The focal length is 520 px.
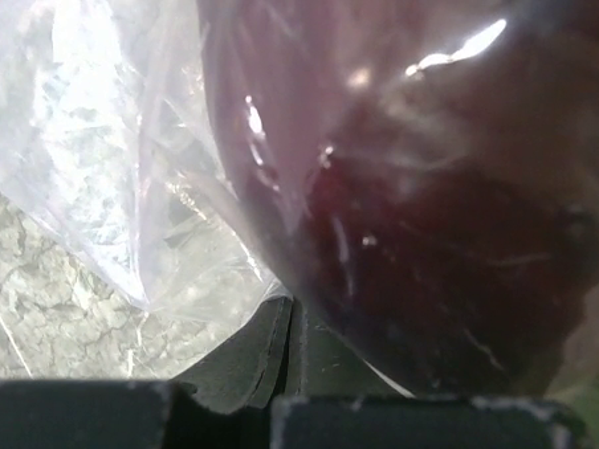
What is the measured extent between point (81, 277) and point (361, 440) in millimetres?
192

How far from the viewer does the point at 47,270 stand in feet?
0.692

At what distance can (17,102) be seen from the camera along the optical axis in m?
0.172

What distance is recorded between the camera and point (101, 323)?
21.1cm

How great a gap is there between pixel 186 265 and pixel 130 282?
0.101 ft

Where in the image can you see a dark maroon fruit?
(427, 151)

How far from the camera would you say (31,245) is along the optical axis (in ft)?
0.682

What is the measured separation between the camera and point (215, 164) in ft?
0.480

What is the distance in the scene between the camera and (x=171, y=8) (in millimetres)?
130

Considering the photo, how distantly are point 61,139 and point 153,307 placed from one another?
2.59 inches

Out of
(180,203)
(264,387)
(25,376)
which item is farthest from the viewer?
(25,376)

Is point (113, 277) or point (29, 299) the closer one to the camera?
point (113, 277)

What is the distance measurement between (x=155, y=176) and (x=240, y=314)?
5.1 centimetres

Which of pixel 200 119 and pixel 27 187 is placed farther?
pixel 27 187

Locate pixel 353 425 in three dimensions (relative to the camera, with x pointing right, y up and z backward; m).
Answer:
(0.003, -0.012, -0.032)

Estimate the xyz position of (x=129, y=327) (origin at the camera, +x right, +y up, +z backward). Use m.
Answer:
(-0.066, -0.040, -0.203)

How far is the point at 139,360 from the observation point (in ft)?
0.692

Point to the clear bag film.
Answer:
(97, 138)

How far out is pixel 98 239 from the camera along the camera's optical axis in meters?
0.186
